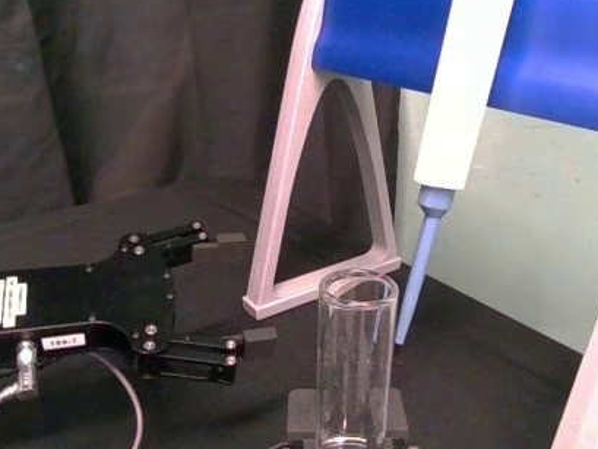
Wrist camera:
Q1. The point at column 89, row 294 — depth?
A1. About 0.305 metres.

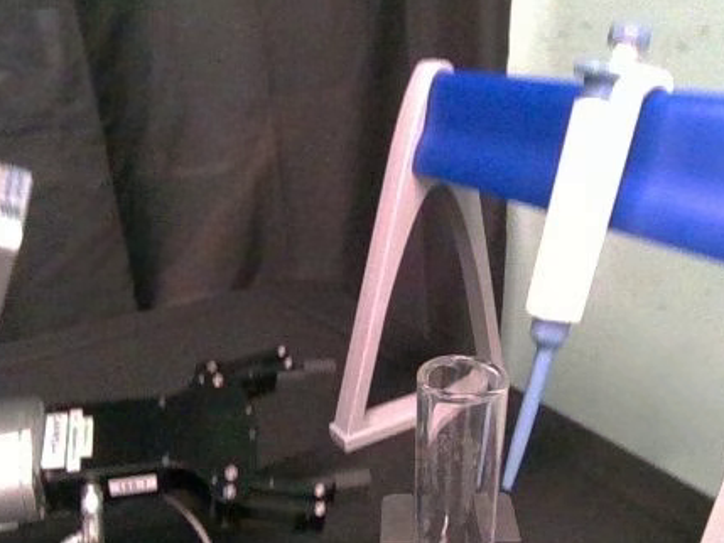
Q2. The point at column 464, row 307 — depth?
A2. About 0.950 metres.

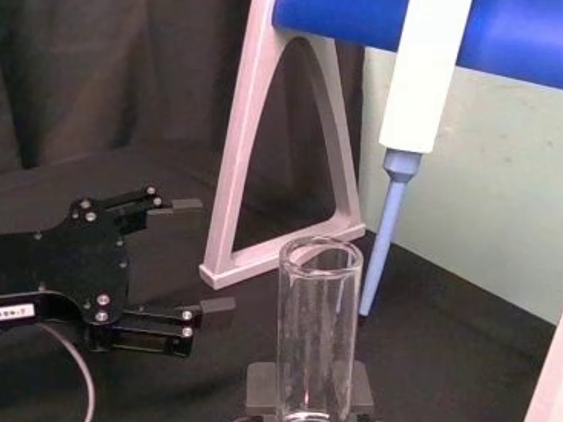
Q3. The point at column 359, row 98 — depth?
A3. About 0.919 metres.

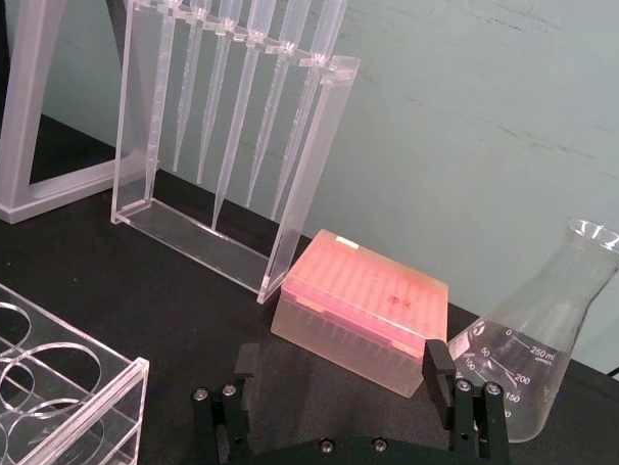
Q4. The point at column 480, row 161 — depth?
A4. About 0.615 metres.

